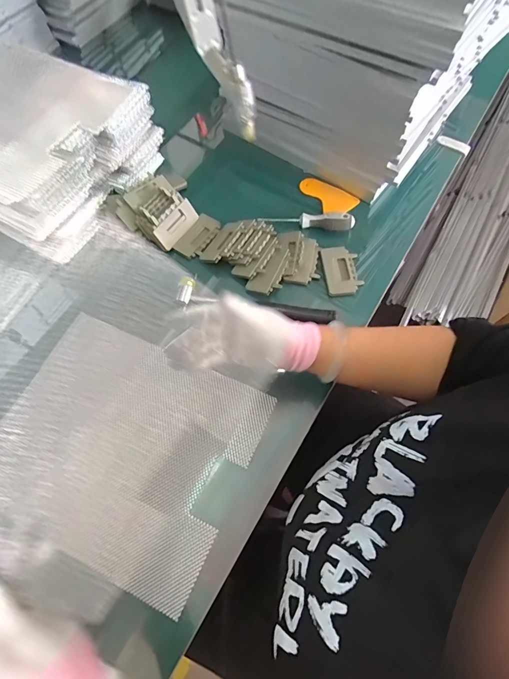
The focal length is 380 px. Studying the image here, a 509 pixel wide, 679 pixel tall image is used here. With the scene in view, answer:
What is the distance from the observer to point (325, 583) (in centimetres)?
27.5

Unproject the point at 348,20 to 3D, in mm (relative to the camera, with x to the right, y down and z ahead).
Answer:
(108, -367, 431)

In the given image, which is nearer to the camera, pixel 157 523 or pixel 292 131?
pixel 157 523

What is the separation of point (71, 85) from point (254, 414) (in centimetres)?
60.0

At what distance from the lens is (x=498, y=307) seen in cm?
88.1

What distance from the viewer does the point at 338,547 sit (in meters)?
0.29

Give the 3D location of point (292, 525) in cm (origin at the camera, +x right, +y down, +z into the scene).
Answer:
(3.7, 18.2, 36.7)

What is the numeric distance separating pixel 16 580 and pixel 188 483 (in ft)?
0.68

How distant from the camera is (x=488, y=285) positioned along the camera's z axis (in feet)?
2.87

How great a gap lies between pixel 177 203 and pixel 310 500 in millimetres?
486

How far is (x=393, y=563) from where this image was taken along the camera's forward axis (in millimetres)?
265

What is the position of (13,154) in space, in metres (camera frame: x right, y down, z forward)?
(-0.363, -0.279, 0.565)

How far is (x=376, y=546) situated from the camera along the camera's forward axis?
0.28 m

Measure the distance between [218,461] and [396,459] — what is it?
24.7cm

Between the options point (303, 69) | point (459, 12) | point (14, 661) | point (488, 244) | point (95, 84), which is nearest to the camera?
point (14, 661)

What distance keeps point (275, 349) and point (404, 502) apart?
7.89 inches

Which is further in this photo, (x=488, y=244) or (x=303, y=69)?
(x=488, y=244)

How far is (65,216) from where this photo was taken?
57.4 cm

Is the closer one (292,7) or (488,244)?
(292,7)

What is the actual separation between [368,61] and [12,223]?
555mm

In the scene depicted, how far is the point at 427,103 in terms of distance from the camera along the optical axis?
568mm

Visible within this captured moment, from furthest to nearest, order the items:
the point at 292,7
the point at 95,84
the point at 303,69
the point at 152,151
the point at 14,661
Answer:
the point at 152,151 → the point at 95,84 → the point at 303,69 → the point at 292,7 → the point at 14,661

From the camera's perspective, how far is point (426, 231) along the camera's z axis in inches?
34.34
